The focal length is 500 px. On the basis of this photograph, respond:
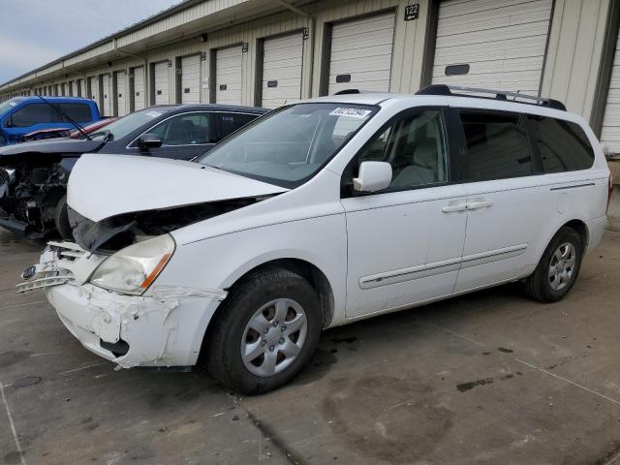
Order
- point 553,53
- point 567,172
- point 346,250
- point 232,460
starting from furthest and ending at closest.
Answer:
point 553,53 > point 567,172 > point 346,250 > point 232,460

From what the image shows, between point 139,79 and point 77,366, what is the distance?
21.3m

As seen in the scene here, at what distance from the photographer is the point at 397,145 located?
333 centimetres

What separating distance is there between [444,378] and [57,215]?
4.45 metres

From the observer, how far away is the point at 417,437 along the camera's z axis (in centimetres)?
251

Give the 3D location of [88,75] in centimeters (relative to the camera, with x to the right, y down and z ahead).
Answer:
(-1263, -898, 2855)

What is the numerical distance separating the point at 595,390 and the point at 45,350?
3.51 metres

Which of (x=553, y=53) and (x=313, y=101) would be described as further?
(x=553, y=53)

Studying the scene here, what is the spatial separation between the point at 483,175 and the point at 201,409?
8.29ft

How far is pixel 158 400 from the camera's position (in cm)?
279

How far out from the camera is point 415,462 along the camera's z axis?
233cm

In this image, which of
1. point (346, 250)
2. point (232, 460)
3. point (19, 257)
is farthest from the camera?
point (19, 257)

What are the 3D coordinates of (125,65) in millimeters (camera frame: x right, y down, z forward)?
(-8510, -7706, 23078)

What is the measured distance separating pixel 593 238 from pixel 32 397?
4.74 metres

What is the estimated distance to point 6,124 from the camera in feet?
35.4

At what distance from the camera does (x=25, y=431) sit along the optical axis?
2.46m

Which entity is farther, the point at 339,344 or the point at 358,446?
the point at 339,344

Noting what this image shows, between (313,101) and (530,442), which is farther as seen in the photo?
(313,101)

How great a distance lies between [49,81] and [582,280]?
4081 cm

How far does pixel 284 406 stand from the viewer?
2.75 meters

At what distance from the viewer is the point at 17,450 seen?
2.32 metres

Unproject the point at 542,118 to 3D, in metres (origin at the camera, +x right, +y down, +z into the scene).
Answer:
(1.98, -0.97, 4.26)

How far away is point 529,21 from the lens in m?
7.96
